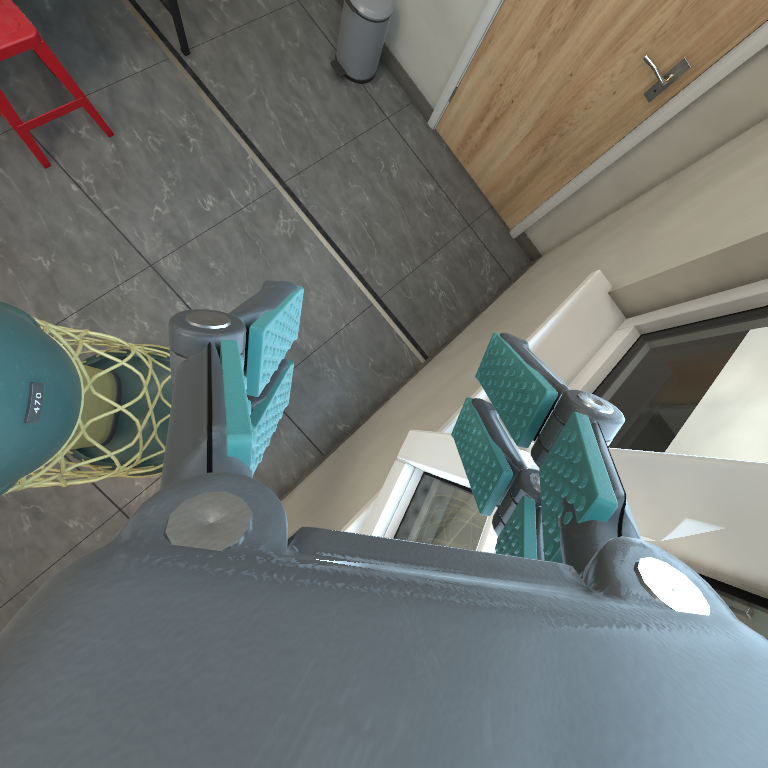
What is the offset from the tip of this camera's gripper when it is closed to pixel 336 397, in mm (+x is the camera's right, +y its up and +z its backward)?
(-254, -72, -1734)

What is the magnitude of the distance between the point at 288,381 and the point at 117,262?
200.1 centimetres

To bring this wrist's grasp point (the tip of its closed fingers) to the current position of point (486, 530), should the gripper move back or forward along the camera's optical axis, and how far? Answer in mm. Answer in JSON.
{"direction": "forward", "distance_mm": 132}

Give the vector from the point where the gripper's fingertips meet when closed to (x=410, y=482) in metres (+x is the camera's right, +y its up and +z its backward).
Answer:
(0.045, -0.169, -0.472)

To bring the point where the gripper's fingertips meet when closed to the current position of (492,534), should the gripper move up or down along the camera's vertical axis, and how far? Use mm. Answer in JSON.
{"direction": "down", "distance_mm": 111}

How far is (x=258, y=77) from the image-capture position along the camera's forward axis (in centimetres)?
190.2

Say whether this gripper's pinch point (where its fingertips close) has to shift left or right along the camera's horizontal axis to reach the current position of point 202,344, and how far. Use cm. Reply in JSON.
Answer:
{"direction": "left", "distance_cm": 4.0}

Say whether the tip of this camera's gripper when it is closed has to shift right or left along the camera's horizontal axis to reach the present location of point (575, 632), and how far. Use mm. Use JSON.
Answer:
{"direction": "right", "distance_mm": 18}

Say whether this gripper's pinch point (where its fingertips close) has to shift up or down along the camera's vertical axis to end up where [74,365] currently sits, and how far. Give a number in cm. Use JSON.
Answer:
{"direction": "up", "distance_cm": 3.6}

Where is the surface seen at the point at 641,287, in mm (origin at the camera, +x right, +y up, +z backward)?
(613, 230, -830)

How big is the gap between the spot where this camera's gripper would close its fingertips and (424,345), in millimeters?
1935

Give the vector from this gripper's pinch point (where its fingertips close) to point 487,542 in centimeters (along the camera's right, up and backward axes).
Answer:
(7.5, -11.6, -12.8)

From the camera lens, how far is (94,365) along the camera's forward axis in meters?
1.38

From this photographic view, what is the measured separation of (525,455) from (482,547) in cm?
7.6

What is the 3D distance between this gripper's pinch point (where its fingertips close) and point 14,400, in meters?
0.62

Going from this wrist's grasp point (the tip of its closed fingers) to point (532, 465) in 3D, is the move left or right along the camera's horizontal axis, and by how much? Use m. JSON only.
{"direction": "right", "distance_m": 0.114}

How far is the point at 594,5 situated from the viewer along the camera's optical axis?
1.32 meters

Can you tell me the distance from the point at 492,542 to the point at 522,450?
7.2cm

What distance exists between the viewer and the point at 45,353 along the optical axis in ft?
1.87

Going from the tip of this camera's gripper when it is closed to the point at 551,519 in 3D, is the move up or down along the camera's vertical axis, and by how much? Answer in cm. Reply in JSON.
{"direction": "down", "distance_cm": 2.8}
